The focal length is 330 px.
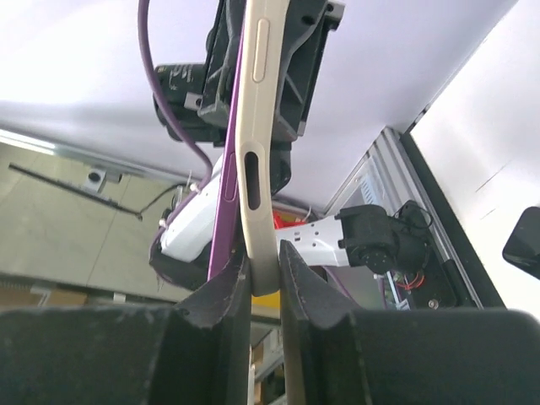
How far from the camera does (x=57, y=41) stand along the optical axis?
0.552 metres

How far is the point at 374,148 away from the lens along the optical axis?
2.400 ft

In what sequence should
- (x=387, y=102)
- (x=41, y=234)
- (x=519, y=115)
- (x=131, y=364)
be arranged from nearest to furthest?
(x=131, y=364) < (x=519, y=115) < (x=387, y=102) < (x=41, y=234)

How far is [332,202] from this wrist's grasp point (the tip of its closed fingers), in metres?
0.735

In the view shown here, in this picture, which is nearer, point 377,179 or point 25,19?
point 25,19

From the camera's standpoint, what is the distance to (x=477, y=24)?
0.540 metres

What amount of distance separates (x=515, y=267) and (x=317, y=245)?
0.768 ft

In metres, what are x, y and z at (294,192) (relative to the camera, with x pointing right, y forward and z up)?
(0.062, 0.857, 0.037)

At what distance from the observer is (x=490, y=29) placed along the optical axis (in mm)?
514

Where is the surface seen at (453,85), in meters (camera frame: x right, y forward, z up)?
(0.307, 0.549, 0.204)

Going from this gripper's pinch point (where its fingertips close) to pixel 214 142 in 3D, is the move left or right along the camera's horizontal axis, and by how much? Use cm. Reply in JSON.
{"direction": "left", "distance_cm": 5.2}

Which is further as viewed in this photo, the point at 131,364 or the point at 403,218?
the point at 403,218

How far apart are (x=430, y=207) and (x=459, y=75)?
0.227m

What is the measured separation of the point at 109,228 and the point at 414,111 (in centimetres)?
237.2

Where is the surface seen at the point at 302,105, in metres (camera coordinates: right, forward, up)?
(0.020, 0.214, 0.066)

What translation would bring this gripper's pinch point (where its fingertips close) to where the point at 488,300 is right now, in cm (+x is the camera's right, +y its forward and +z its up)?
(26.8, 24.9, -9.7)

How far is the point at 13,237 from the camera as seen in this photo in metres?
2.277

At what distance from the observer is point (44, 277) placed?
2.201 meters

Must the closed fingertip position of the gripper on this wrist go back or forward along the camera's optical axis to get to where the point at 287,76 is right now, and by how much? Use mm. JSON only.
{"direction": "forward", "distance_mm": 56}

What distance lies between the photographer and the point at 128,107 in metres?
0.648

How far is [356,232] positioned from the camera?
0.456 m

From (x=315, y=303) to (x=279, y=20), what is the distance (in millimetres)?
87

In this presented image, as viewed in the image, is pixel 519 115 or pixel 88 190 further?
pixel 88 190

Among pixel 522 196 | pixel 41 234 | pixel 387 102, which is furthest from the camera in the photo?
pixel 41 234

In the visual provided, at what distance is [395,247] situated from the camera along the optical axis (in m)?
0.461

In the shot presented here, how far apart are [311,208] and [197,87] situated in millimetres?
639
